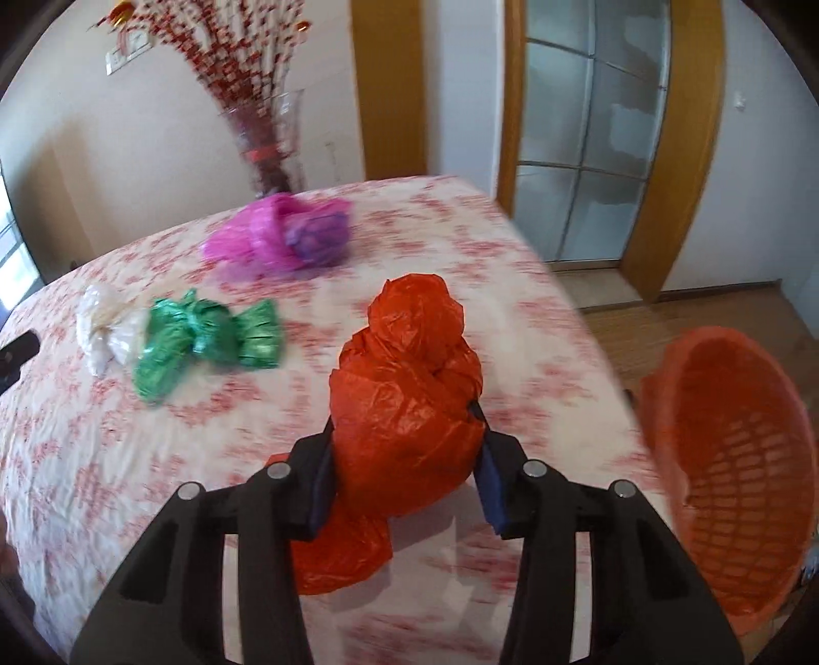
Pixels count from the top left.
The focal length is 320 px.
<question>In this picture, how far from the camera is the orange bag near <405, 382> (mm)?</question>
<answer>I'd say 96 mm.</answer>
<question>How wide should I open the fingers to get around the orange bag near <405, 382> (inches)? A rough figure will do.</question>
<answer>That'd be about 2 in.</answer>
